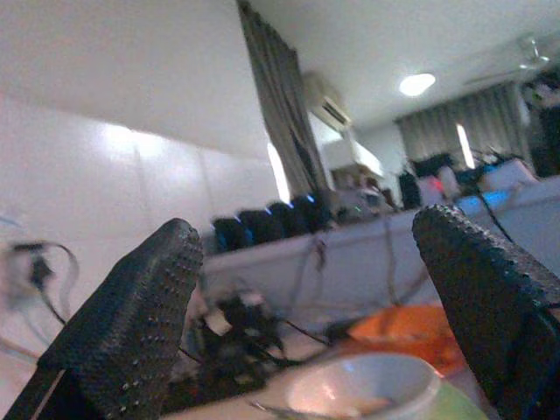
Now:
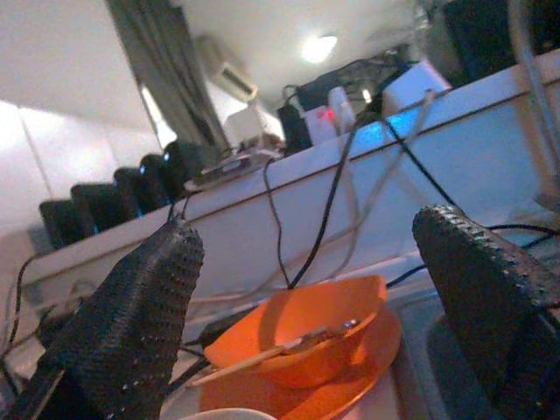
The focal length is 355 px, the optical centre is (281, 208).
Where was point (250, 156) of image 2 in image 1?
[379, 211]
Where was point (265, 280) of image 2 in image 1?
[376, 297]
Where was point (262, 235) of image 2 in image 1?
[378, 265]
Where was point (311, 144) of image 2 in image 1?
[422, 205]
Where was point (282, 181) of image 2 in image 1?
[398, 228]
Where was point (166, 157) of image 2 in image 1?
[311, 200]
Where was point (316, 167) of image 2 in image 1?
hidden
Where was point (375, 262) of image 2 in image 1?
hidden
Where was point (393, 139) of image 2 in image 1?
[486, 211]
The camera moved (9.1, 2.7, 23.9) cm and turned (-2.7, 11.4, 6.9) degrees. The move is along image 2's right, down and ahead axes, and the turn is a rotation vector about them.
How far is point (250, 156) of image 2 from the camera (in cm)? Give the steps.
Match in image 1: (379, 211)
Lens distortion: small
Without the rotation = (379, 211) rotated by (2.7, -11.4, -6.9) degrees = (305, 187)
Shift in x = 305 - 250 = 55 px
Pixels from centre = 305 - 281 = 24 px
Depth = (focal length * move right - pixels from centre * move ahead) / shift = (355 * 9.1 - 24 * 23.9) / 55 = (3230.5 - 573.6) / 55 = 2656.9 / 55 = 48.3 cm
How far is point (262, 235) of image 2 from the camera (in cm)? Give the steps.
Match in image 1: (378, 265)
Lens distortion: small
Without the rotation = (378, 265) rotated by (2.7, -11.4, -6.9) degrees = (310, 239)
Shift in x = 310 - 262 = 48 px
Pixels from centre = 310 - 281 = 29 px
Depth = (focal length * move right - pixels from centre * move ahead) / shift = (355 * 9.1 - 29 * 23.9) / 48 = (3230.5 - 693.1) / 48 = 2537.4 / 48 = 52.9 cm
